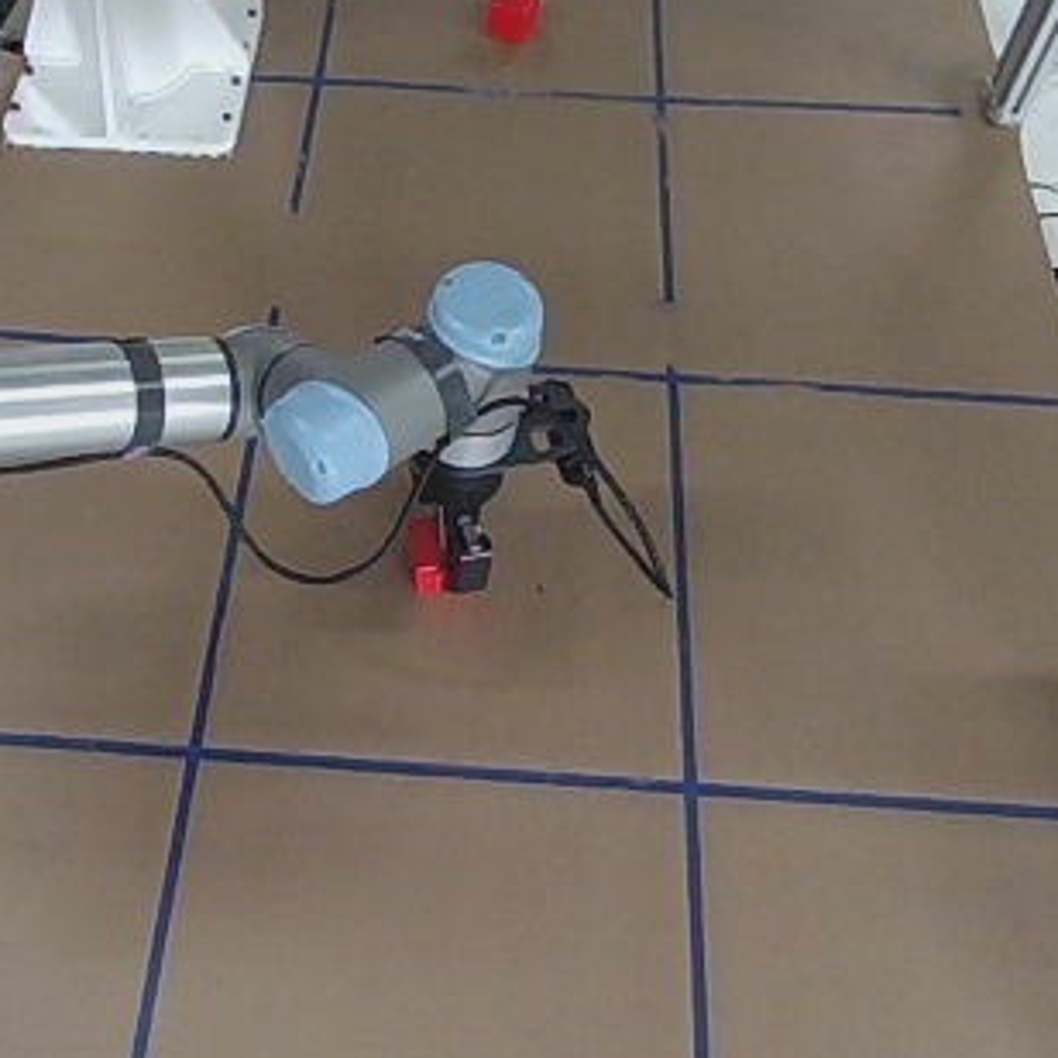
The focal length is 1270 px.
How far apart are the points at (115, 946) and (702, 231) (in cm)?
88.2
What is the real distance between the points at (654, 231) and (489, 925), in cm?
72.4
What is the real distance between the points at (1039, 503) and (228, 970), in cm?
80.5
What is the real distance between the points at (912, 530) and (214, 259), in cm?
73.3
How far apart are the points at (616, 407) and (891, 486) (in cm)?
26.1
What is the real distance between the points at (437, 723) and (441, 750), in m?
0.023
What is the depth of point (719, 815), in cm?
99.5
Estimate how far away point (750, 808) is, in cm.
99.7
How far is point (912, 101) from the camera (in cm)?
145.8
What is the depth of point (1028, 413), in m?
1.212
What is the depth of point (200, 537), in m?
1.139
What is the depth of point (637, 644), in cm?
107.7
